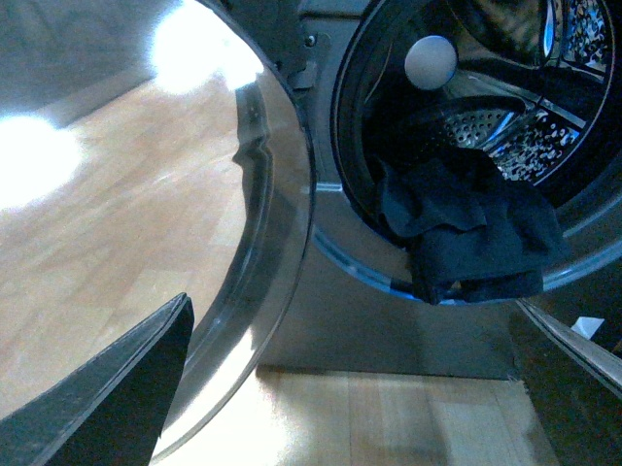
Report the distance the clothes seen at column 466, row 234 lies ahead of the fingertips along the gripper's heading. A rough figure will do. Say it as you would aloud.
=> thirty-five centimetres
Determine whether the clothes seen at column 466, row 234 is positioned to the right of the gripper in the frame. Reply YES or NO.
=> YES
